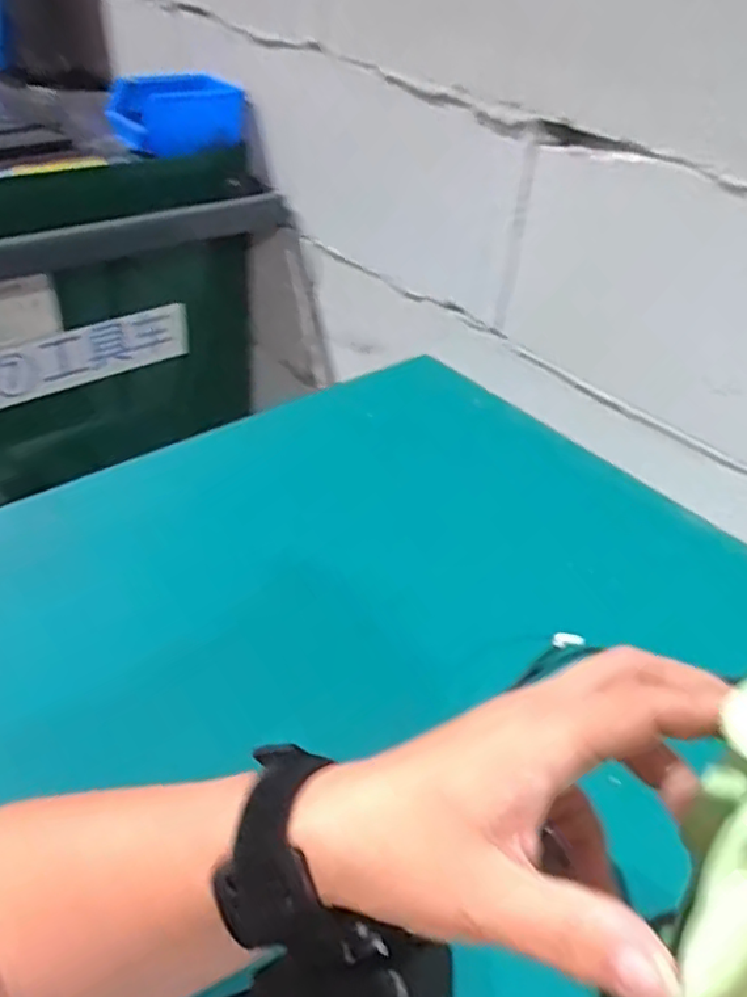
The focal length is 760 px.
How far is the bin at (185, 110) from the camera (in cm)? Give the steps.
Edges: (105, 117), (247, 109)
True size: about 16.1 cm
Size in pixels = sqrt((247 - 105)^2 + (117 - 109)^2) = 142 px
Depth = focal length * true size / size in pixels = 760 * 16.1 / 142 = 86.2 cm
